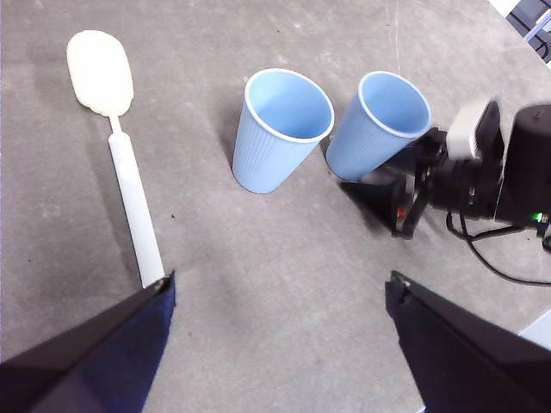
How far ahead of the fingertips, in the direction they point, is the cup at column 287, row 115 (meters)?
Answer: Looks like 0.294 m.
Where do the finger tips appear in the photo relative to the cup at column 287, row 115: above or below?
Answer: In the photo, the finger tips are below the cup at column 287, row 115.
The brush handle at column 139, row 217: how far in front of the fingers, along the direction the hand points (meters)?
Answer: Still 0.200 m.
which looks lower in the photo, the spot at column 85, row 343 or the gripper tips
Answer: The spot at column 85, row 343 is lower in the photo.
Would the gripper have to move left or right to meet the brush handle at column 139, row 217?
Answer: My answer: left.
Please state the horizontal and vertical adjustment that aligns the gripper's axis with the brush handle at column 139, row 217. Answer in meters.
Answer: The gripper should go 0.124 m to the left and 0.055 m down.
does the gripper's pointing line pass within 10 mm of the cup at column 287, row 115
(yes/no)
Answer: No
